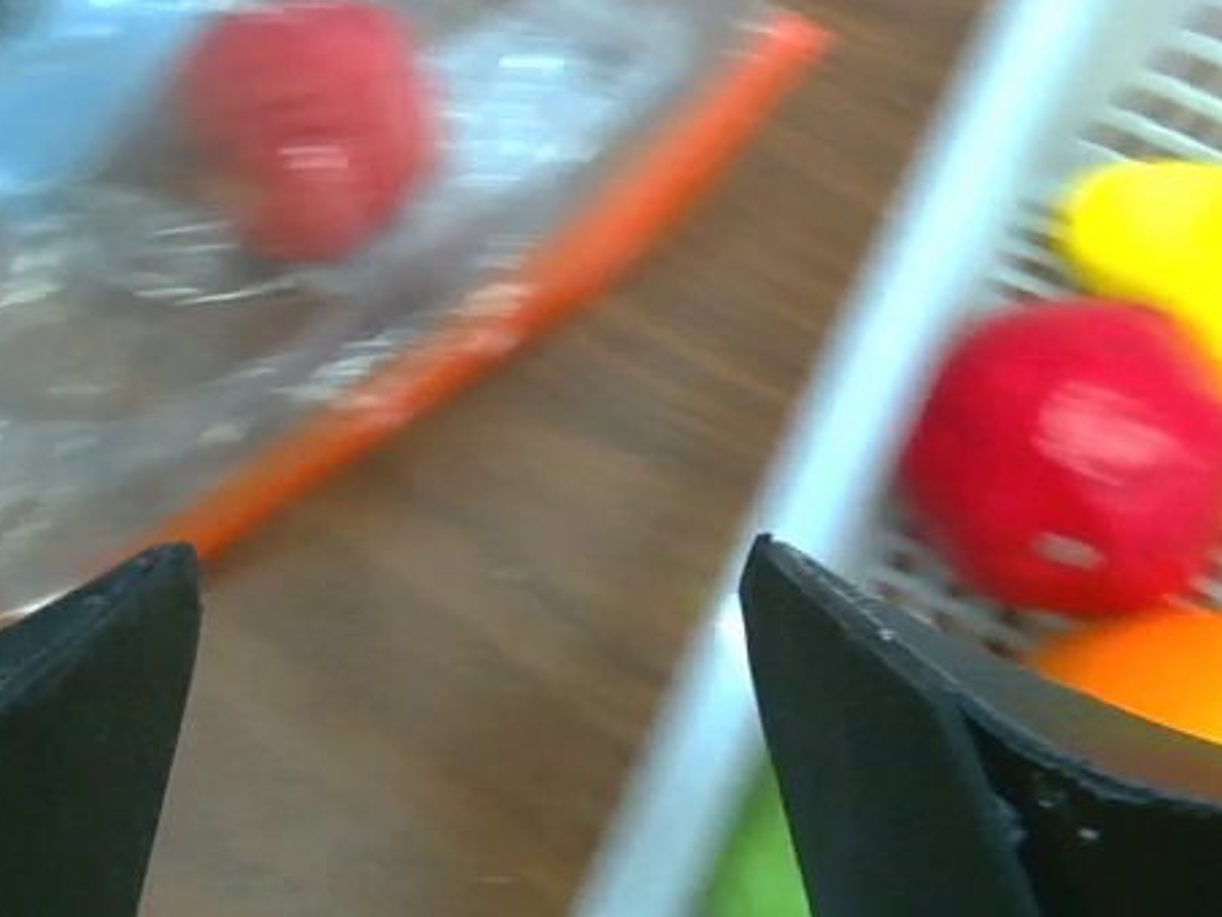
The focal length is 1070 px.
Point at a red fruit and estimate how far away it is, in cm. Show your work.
Position in the image: (1077, 454)
Opposite edges: (1027, 606), (1128, 304)
Apparent span = sqrt((1128 - 1027)^2 + (606 - 304)^2) = 318 px
Physical span ≈ 7.5 cm
Distance = focal length * physical span / apparent span = 1070 * 7.5 / 318 = 25.2 cm
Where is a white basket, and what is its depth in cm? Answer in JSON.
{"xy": [1153, 17], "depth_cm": 25.1}
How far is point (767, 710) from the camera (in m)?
0.14
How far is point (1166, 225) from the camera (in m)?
0.27
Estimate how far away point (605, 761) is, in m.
0.28
